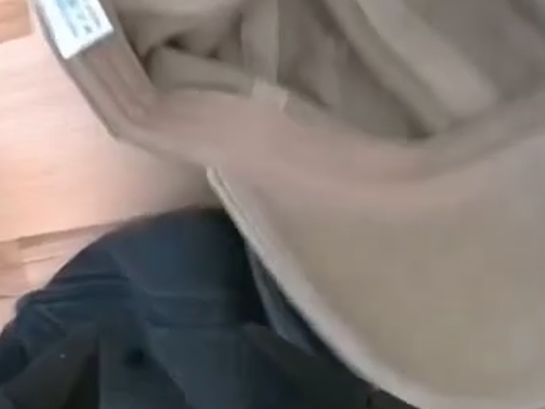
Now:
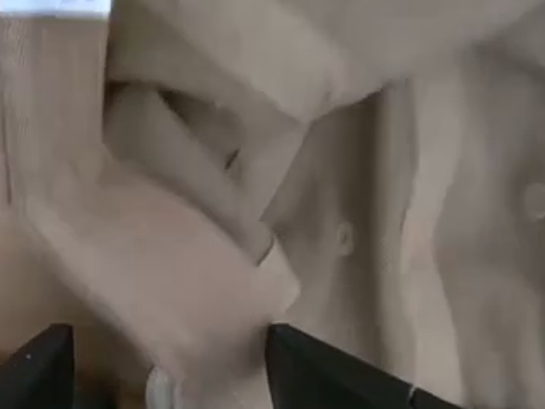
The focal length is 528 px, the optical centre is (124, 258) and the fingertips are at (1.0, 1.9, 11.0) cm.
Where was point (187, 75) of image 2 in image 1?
[166, 35]
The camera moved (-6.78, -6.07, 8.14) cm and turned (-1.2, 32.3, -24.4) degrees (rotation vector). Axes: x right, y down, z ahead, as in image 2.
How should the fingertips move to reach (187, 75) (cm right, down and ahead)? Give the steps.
In image 1: (166, 35)
Lens distortion: small
Corrected for the turn = (166, 35) rotated by (1.2, -32.3, 24.4) degrees = (-38, -20)
Shift in x = -38 − 187 = -225 px
Pixels from centre = -38 − 124 = -162 px
Depth = (focal length × move right − pixels from centre × move ahead) ÷ shift = (528 × (-6.78) − (-162) × 8.14) ÷ (-225) = (-3579.84 − (-1318.68)) ÷ (-225) = -2261.16 ÷ (-225) = 10.0 cm
Right of the camera = (x − centre x) × depth ÷ focal length = (187 − 124) × 10.0 ÷ 528 = 1.2 cm
Down from the camera = (y − centre y) × depth ÷ focal length = (75 − 258) × 10.0 ÷ 528 = -3.5 cm
Offset = (right, down, depth) − fingertips = (1.2, -3.5, 10.0) − (1.0, 1.9, 11.0) = (0.2, -5.4, -1.0) cm
Between the fingers? no
